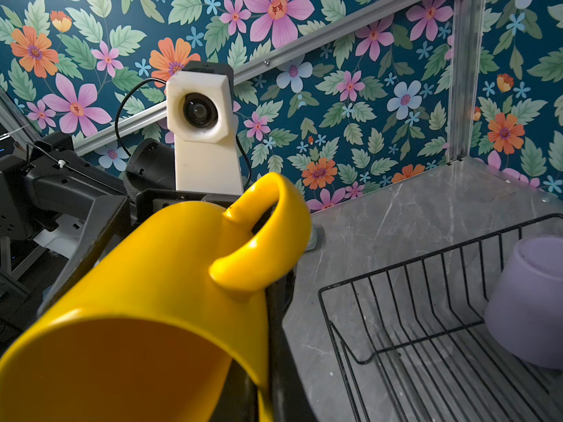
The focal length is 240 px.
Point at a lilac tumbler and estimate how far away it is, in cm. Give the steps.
Pixel: (534, 309)
Endpoints: (533, 237), (533, 363)
Span in the image = 363 − 237 = 126 px
Physical span ≈ 14.5 cm
Distance from the camera = focal length × physical span ÷ span in the image = 240 × 14.5 ÷ 126 = 27.6 cm
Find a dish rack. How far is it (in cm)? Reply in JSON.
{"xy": [424, 365], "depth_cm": 33.5}
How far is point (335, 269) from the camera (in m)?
0.512
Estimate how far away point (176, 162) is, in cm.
16.3
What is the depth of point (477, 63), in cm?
54.2
